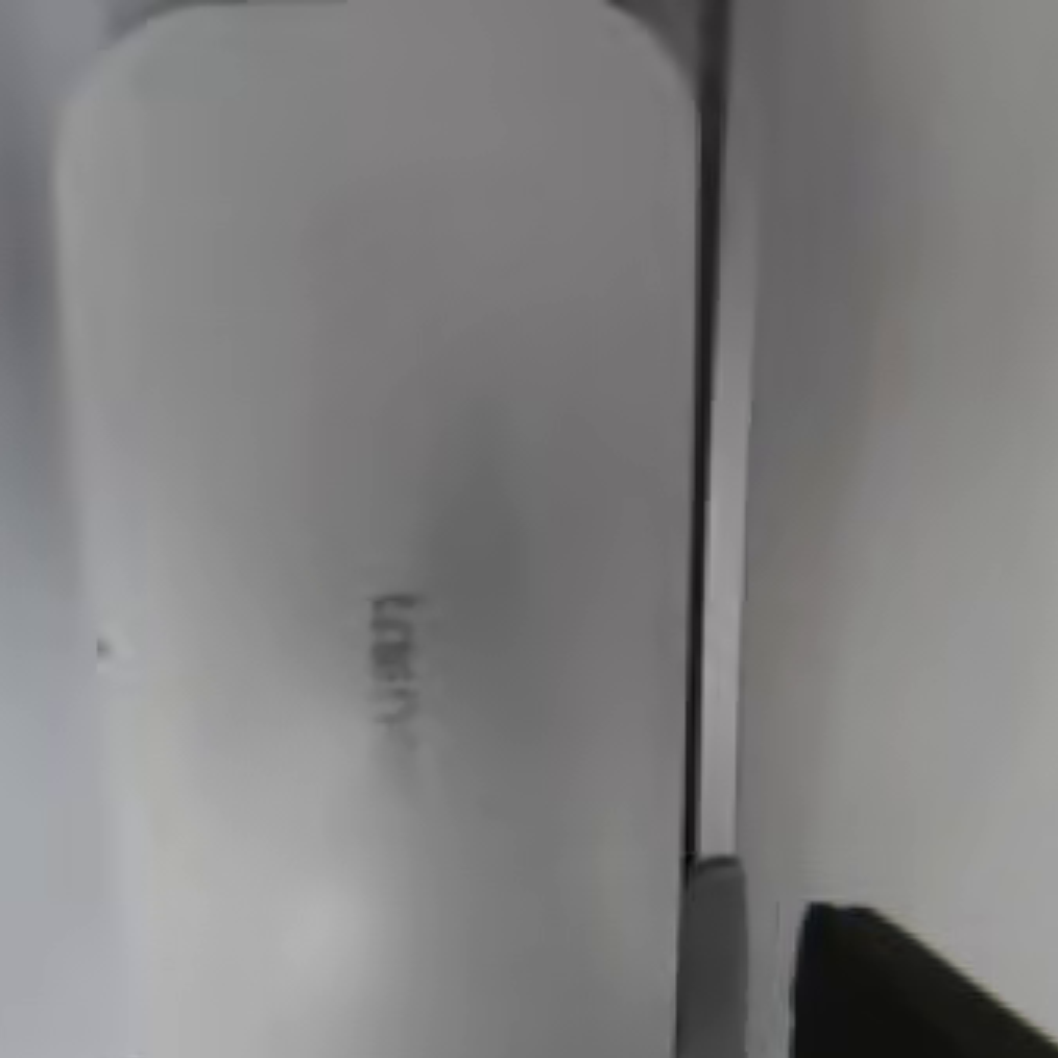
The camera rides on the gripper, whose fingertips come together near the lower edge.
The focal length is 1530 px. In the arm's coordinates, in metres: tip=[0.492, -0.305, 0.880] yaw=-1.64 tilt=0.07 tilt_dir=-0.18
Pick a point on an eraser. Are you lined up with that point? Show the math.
Eraser: at (380, 599)
Spot straight below the gripper: (328, 773)
Error right in the image ~ 0.006 m
Error up in the image ~ 0.018 m
Image right, in the arm's axes = (cos(yaw), sin(yaw)) = (cos(-1.64), sin(-1.64)) = (-0.069, -0.998)
Image up, in the arm's axes = (-sin(yaw), cos(yaw)) = (0.998, -0.069)
Move = error right * image right + error up * image up = 0.006 * (-0.069, -0.998) + 0.018 * (0.998, -0.069) = (0.018, -0.007) m
New position = tip + move = (0.492, -0.305) + (0.018, -0.007) = (0.510, -0.312) m
Length of the move = sqrt(0.018**2 + (-0.007)**2) = 0.019 m
Lined up (within 0.02 m)? 0.019 < 0.02, so yes
